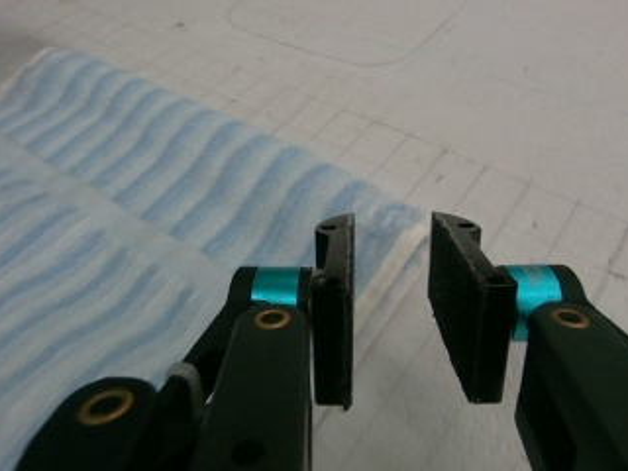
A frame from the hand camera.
### Looking at this photo, is point (12, 30) or point (299, 179) farther from where the picture was taken?
Options: point (299, 179) | point (12, 30)
point (12, 30)

### What's the depth to point (309, 193)?
Options: 35.1 centimeters | 18.5 centimeters
18.5 centimeters

### Camera-to-point (222, 203) range?
Options: 37.5 centimeters | 9.8 centimeters | 19.2 centimeters
19.2 centimeters

### I want the one farther from the camera, point (277, 293) or point (209, 157).
Options: point (209, 157) | point (277, 293)
point (209, 157)

### What's the straight distance from point (209, 157) over to point (12, 30)?
Options: 137.0 centimeters | 24.3 centimeters | 77.0 centimeters | 43.3 centimeters
24.3 centimeters

### Say the depth of point (570, 175).
Options: 30.8 centimeters | 16.8 centimeters | 56.6 centimeters
16.8 centimeters

